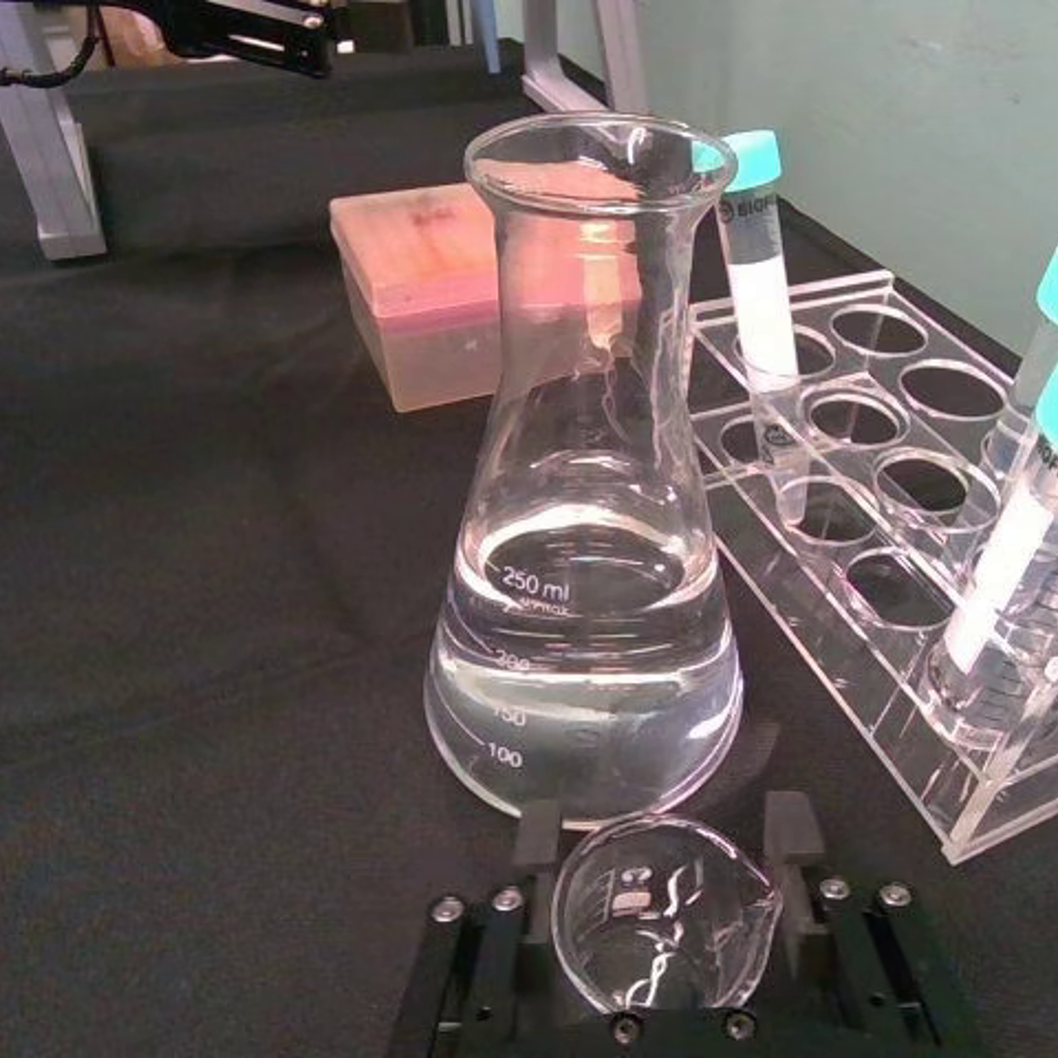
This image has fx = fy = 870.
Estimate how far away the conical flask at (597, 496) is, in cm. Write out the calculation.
Actual size ≈ 15.4 cm
Opposite edges: (574, 825), (624, 115)
Size in pixels = √((624 - 574)² + (825 - 115)²) = 712 px
Depth = focal length × actual size / size in pixels = 870 × 15.4 / 712 = 18.8 cm
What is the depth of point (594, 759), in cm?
19.9
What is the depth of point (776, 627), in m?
0.266
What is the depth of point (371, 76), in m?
0.631
